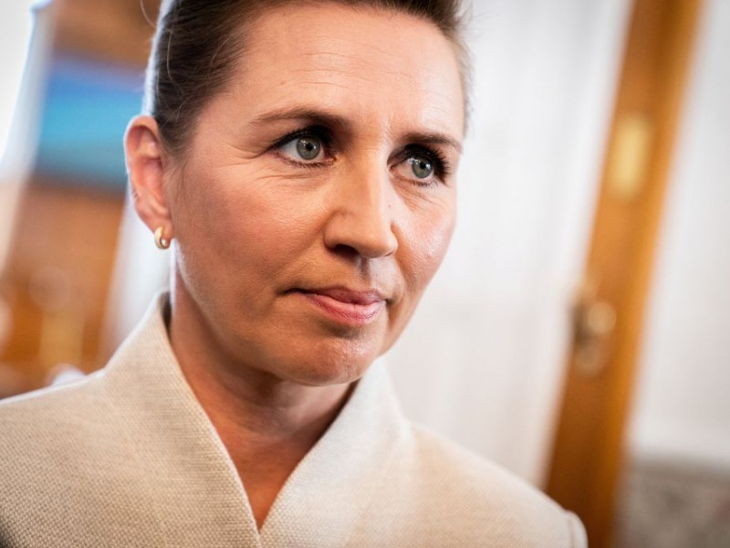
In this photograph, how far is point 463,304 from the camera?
2541 mm

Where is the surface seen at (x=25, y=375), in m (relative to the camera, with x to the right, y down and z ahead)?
(-1.09, 0.33, 2.78)

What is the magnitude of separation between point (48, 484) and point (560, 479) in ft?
5.59

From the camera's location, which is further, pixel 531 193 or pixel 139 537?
pixel 531 193

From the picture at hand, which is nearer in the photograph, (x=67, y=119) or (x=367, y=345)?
(x=367, y=345)

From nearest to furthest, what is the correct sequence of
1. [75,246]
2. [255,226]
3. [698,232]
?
[255,226] < [698,232] < [75,246]

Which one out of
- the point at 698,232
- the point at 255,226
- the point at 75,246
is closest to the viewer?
the point at 255,226

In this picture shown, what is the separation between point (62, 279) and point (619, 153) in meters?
1.81

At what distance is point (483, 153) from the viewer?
8.26ft

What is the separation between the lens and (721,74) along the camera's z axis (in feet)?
7.83

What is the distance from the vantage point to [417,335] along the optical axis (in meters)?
2.54

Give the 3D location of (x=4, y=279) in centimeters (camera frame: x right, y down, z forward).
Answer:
(-117, 2, 279)

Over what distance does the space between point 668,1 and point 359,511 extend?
181 centimetres

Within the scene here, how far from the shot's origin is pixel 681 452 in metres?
2.37

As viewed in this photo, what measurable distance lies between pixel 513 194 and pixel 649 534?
1.01 m

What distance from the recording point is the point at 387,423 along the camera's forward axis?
106 cm

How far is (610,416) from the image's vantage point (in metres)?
2.27

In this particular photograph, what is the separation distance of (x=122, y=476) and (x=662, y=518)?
1872 millimetres

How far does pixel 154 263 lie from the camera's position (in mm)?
2662

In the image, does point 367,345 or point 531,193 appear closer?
point 367,345

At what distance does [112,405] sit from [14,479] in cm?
13

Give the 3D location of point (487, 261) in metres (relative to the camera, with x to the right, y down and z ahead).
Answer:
(0.35, -0.04, 2.51)

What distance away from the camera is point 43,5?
9.20ft
